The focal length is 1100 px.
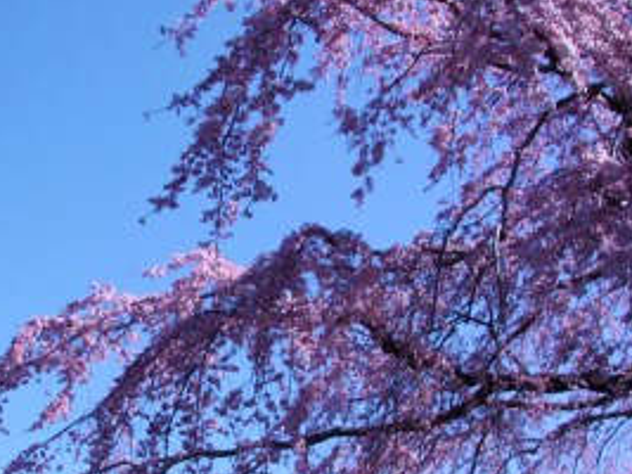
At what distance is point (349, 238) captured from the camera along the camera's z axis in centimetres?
456

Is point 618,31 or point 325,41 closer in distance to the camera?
point 618,31

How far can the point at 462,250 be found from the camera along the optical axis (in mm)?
4669

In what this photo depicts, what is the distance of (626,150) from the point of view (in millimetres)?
4214

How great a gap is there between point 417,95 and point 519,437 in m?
1.51

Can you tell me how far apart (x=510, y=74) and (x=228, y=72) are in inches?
45.6

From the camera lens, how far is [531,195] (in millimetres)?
4561

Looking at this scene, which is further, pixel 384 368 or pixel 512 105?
pixel 512 105

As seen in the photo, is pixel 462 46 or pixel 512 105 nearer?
pixel 462 46

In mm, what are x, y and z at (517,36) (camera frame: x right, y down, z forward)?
(701, -705, 4038)

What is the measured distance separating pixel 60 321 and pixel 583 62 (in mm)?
2975

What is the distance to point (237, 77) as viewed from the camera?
4.41m

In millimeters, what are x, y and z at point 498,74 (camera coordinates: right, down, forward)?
(801, -720, 5077)

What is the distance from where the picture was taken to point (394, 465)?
15.8ft

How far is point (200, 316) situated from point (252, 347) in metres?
0.27

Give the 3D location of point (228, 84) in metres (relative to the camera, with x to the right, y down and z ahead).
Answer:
(-0.35, -0.61, 4.41)

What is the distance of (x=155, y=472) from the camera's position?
444cm

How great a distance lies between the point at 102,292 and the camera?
5884 mm

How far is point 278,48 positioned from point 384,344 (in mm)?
1263

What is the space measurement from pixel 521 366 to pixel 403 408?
2.90 feet

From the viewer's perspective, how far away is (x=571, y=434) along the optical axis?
5003 millimetres
